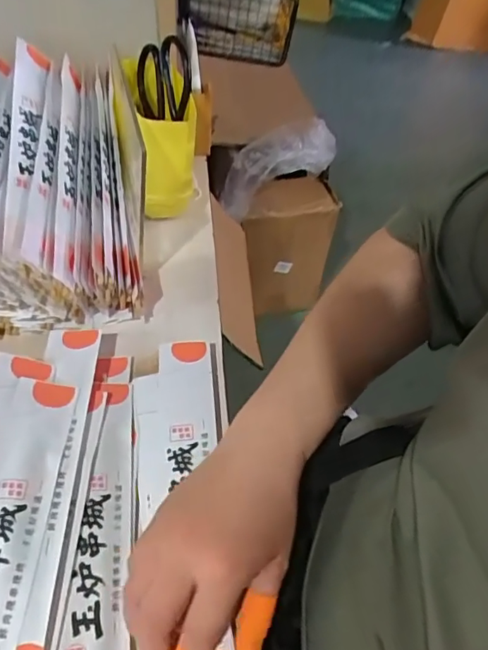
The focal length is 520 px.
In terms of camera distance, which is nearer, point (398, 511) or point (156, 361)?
point (398, 511)

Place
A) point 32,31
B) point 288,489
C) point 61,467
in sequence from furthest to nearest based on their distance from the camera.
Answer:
point 32,31
point 61,467
point 288,489

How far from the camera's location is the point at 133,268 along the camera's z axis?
0.473m

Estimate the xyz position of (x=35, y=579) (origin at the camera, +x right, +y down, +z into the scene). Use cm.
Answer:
(-12.8, 15.6, 31.7)

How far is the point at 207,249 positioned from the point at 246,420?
252 mm

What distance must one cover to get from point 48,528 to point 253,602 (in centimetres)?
14.0

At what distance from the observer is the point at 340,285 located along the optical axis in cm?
37.8

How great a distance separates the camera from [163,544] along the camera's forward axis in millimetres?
304

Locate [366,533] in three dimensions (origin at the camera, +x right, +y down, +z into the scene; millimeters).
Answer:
(77, 131, 325)

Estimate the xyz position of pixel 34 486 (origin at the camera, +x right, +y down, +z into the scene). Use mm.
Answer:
(-141, 109, 350)

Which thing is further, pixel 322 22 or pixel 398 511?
pixel 322 22

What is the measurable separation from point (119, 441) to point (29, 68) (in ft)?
1.209

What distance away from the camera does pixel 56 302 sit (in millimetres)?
450

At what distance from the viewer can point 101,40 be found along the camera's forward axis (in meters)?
0.633

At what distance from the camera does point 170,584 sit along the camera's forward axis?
292mm

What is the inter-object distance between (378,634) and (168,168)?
0.415 meters

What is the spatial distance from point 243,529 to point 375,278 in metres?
0.194

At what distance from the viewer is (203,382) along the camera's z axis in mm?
429

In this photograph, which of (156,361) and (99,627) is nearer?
(99,627)

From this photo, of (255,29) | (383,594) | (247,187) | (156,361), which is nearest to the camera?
(383,594)

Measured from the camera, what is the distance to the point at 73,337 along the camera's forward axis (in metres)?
0.440

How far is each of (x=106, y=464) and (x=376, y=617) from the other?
0.685ft

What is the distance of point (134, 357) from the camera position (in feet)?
1.494
